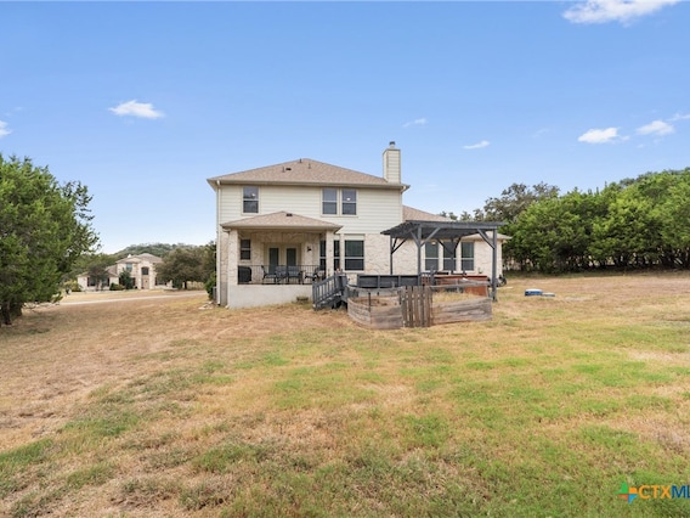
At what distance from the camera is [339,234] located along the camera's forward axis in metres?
18.6

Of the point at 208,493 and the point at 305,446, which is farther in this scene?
the point at 305,446

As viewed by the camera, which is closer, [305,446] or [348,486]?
[348,486]

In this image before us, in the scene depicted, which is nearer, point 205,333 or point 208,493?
point 208,493

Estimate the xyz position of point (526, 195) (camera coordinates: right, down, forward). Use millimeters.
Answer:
(21601, -7589, 44740)

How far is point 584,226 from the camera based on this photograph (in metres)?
31.0

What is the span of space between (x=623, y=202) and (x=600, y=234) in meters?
3.23

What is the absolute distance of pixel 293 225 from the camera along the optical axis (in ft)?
50.4

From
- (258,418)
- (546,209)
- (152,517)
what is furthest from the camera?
(546,209)

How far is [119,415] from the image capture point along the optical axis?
4.34 metres

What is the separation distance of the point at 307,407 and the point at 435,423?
1492 mm

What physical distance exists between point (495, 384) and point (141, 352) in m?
7.35

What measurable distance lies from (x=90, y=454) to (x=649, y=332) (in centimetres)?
984

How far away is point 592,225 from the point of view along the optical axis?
30478 mm

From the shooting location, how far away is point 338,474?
9.76ft

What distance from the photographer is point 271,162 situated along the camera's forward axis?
2204cm

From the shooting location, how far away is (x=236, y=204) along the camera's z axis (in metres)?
18.0

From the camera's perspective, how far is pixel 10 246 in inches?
426

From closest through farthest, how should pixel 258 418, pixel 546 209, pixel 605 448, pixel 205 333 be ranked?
pixel 605 448, pixel 258 418, pixel 205 333, pixel 546 209

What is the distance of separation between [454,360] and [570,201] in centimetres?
3168

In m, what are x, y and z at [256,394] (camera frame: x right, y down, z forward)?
(-1.19, 1.83, 4.92)

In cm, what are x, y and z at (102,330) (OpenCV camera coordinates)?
(-825, 242, 1223)

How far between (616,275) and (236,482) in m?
33.3
